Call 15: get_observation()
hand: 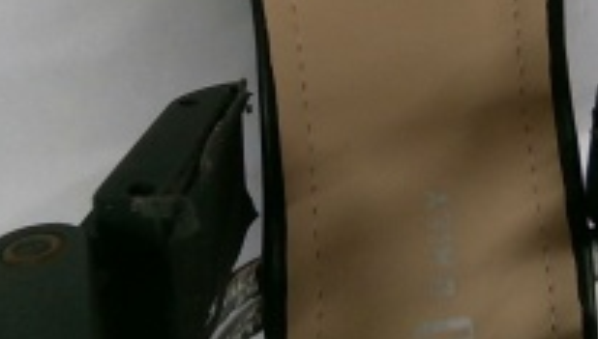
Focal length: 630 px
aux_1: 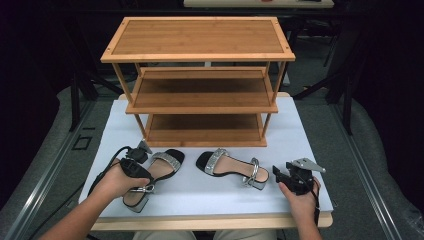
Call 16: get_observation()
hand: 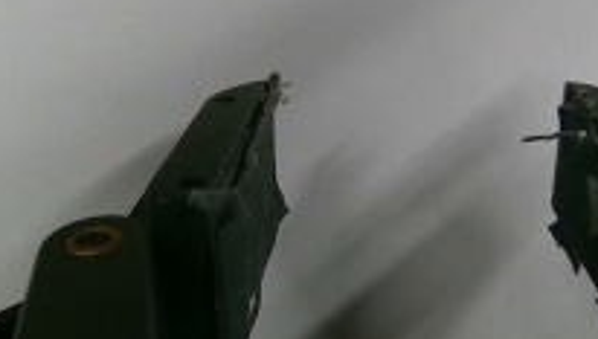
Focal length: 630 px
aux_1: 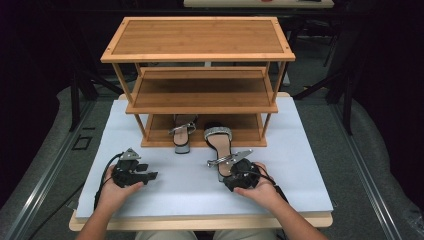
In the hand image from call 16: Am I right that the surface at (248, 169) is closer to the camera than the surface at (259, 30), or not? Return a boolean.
True

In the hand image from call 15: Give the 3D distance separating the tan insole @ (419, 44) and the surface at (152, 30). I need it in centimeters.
5.6

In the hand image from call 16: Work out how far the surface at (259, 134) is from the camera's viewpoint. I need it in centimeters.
8.7

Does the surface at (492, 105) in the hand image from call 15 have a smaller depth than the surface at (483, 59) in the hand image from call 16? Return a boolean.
True

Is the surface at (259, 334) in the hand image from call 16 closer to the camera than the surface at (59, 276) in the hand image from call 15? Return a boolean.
False

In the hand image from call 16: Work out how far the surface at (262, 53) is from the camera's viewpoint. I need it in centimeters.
13.1

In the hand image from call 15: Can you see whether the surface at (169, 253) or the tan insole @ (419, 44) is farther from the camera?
tan insole @ (419, 44)

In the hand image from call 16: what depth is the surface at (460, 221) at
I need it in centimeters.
12.1

